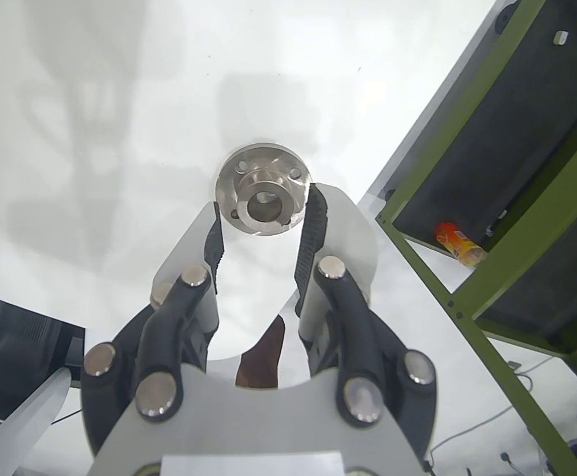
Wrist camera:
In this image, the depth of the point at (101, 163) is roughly 0.14m.
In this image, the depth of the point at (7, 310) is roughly 0.56m.
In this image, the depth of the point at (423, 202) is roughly 0.76m.
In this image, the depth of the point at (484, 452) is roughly 2.07m.
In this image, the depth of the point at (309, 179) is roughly 0.15m.
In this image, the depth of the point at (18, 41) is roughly 0.11m.
